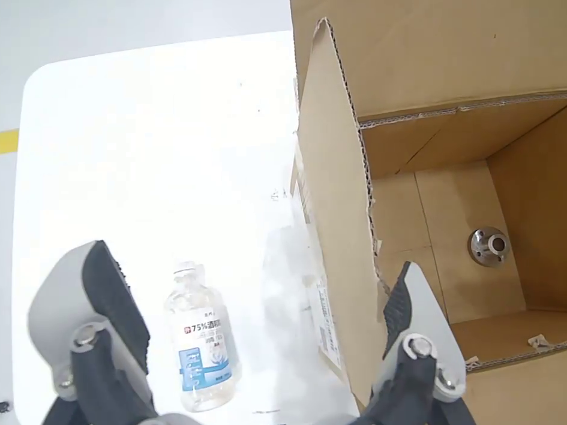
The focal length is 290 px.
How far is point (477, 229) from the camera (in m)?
0.384
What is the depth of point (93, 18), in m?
1.235
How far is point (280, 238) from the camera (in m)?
0.416
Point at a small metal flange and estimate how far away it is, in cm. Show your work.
Position in the image: (489, 245)
Opposite edges: (489, 227), (489, 267)
Size in pixels = 267 - 227 = 40 px
Physical size ≈ 5.4 cm
Depth = focal length · physical size / size in pixels = 290 · 5.4 / 40 = 39.1 cm
